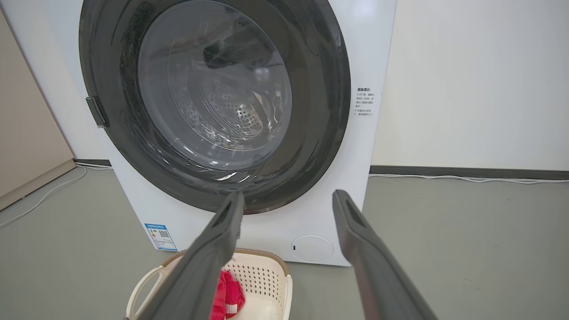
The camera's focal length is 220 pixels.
Estimate depth: the basket. (in millimetres) Answer: 512 millimetres.
distance from camera to point x=192, y=202 in millimetres? Answer: 507 millimetres.
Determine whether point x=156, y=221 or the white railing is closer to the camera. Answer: No white railing in view.
Point x=312, y=177: less than 300 millimetres from camera? (yes/no) Answer: No.
